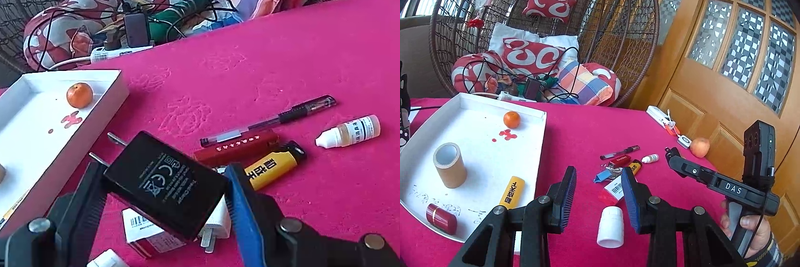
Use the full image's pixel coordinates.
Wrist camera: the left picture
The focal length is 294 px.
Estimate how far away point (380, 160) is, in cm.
19.4
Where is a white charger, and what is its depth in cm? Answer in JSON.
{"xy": [218, 225], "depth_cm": 19.1}
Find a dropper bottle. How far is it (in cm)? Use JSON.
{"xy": [349, 131], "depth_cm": 21.3}
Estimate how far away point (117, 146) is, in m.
0.338
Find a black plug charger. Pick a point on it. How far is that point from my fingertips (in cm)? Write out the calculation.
Where the fingertips would meet: pixel (167, 172), depth ≈ 12.9 cm
Black plug charger: pixel (166, 189), depth ≈ 10.8 cm
Forward = object depth − fingertip depth = 10.8 − 12.9 = -2.1 cm
Right of the fingertips ≈ -0.1 cm
Down from the fingertips ≈ 0.1 cm
Total distance = √(forward² + right² + down²) = √((-2.1)² + (-0.1)² + 0.1²) = 2.1 cm
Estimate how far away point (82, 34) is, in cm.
61.0
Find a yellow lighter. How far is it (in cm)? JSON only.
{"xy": [273, 163], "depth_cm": 22.8}
